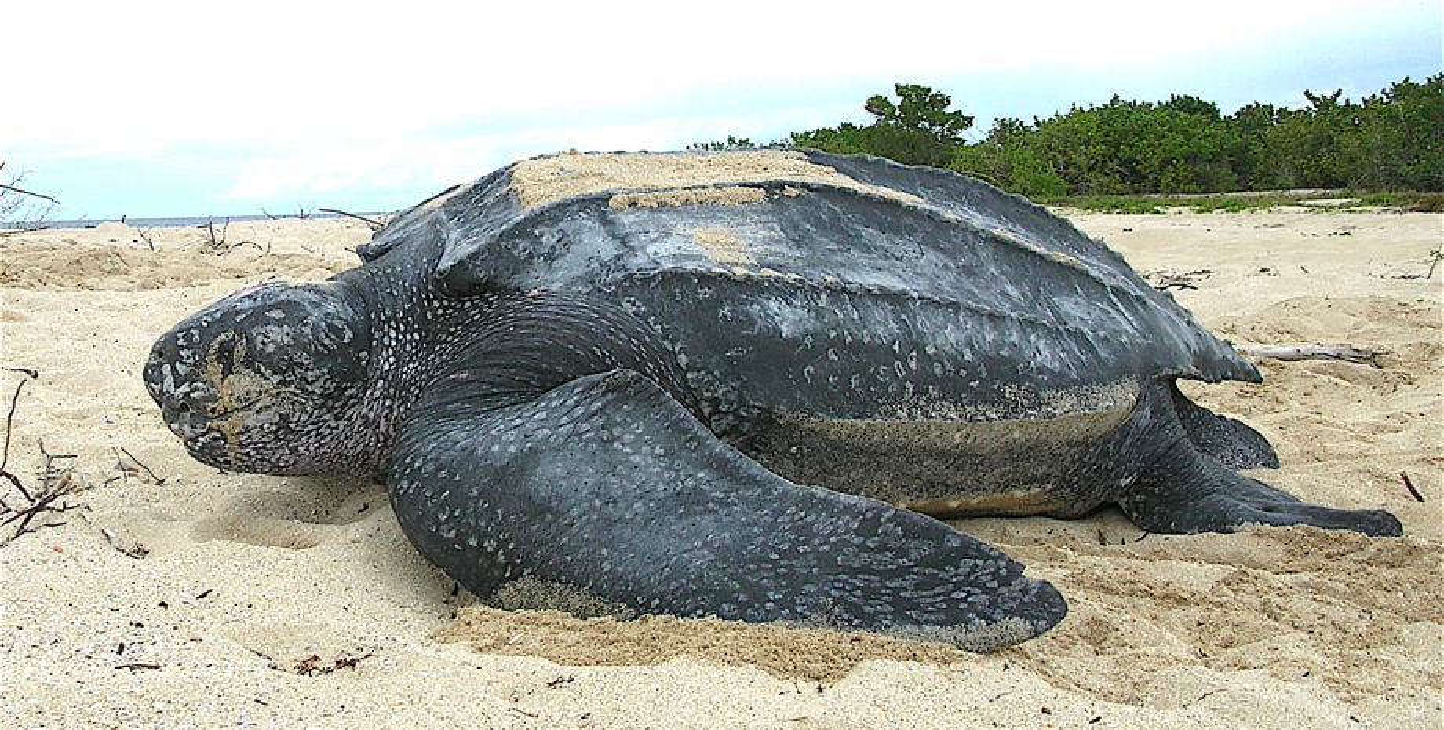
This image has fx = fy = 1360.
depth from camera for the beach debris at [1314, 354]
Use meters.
3.298 m
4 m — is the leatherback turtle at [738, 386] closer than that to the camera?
yes
